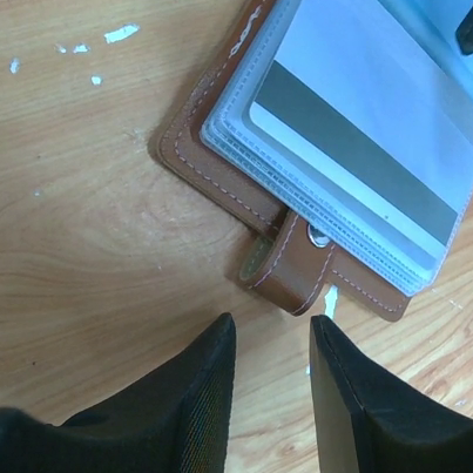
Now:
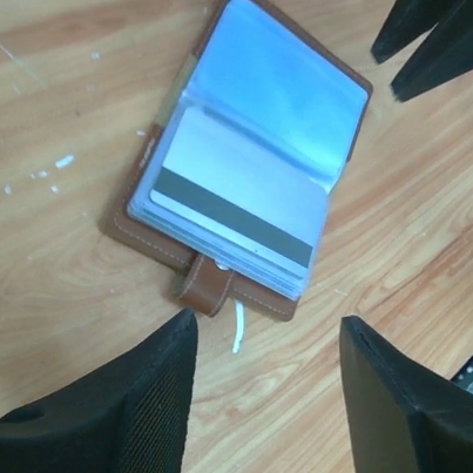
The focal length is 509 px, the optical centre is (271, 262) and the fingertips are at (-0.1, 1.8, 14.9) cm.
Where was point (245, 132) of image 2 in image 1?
[396, 15]
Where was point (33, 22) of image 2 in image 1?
out of view
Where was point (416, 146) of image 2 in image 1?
out of view
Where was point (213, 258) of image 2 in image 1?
[312, 223]
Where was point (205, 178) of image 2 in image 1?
[332, 93]
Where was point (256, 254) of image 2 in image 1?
[383, 221]
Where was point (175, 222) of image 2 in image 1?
[270, 159]
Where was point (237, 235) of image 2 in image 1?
[362, 188]
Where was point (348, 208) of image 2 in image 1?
out of view
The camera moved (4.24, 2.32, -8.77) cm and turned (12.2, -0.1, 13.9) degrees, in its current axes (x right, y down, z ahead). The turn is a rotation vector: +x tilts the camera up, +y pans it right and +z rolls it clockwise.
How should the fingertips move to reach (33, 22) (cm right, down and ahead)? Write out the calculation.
In image 1: out of view, so can't triangulate
Depth ~ 22.1 cm
Right of the camera ~ -10.5 cm
Down from the camera ~ -10.5 cm
Offset = (right, down, depth) - fingertips = (-10.5, -10.5, 22.1) - (-0.1, 1.8, 14.9) = (-10.4, -12.3, 7.2) cm
If I closed now, would that point be between the fingertips? no
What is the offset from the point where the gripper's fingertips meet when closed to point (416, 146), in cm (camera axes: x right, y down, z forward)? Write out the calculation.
In image 1: out of view, so can't triangulate
Depth ~ 33.4 cm
Right of the camera = (x - centre x) * depth / focal length = (416 - 271) * 33.4 / 509 = 9.5 cm
Down from the camera = (y - centre y) * depth / focal length = (146 - 262) * 33.4 / 509 = -7.6 cm
Offset = (right, down, depth) - fingertips = (9.5, -7.6, 33.4) - (-0.1, 1.8, 14.9) = (9.6, -9.4, 18.5) cm
If I closed now, would that point be between the fingertips? no
